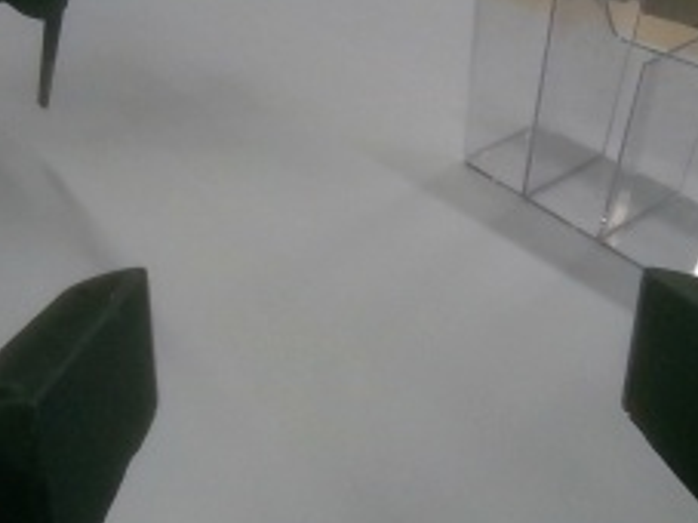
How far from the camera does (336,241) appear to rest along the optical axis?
29.6cm

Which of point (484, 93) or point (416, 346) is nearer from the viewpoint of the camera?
point (416, 346)

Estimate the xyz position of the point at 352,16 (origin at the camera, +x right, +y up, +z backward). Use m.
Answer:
(0.002, 0.178, -0.486)

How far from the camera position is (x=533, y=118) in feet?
0.93

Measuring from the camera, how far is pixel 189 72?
42.4 centimetres

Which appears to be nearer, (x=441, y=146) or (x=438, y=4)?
(x=441, y=146)

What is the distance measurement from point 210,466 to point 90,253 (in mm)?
127

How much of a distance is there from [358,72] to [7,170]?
0.693 ft

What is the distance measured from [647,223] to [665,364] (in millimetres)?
187

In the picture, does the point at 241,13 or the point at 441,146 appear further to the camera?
the point at 241,13

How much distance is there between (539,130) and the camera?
0.29 metres

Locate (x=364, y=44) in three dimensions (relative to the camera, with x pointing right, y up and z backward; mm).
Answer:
(10, 146, -449)

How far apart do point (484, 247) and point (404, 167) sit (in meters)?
0.07

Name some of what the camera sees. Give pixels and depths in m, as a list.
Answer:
- pen [53, 32]: 0.288 m
- organizer [659, 90]: 0.233 m

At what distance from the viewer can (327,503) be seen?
0.20 meters

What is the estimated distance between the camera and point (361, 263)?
285 millimetres

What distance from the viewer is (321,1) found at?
1.678 ft

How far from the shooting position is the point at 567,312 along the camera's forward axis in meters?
0.26
